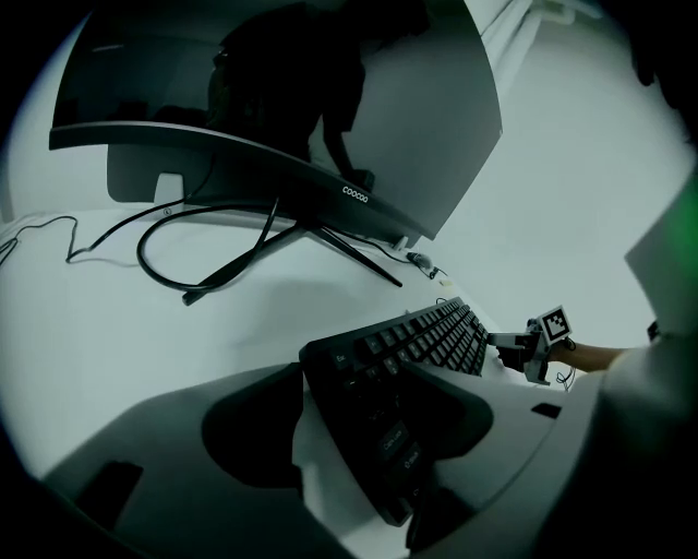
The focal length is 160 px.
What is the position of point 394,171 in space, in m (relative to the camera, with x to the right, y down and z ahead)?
(0.059, -0.150, 0.199)

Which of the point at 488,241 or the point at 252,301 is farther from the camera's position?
the point at 488,241

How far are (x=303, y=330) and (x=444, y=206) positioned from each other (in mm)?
385

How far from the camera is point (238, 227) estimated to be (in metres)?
0.206

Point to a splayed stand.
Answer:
(273, 236)

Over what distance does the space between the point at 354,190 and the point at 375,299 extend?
15.5 cm

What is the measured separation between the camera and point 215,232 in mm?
172

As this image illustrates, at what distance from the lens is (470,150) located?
237 mm

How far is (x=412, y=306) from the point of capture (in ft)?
0.971

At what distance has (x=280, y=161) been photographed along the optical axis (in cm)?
12.2

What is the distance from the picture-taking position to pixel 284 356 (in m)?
0.116

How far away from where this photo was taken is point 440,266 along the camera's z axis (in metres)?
0.778

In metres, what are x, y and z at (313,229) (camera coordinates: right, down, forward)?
(-0.065, -0.089, 0.274)

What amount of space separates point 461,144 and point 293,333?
397mm

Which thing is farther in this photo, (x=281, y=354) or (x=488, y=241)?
(x=488, y=241)

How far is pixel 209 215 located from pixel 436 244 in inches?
34.86

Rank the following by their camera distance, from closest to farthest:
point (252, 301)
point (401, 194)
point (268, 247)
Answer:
1. point (252, 301)
2. point (268, 247)
3. point (401, 194)

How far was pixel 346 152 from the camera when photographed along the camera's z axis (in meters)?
0.150
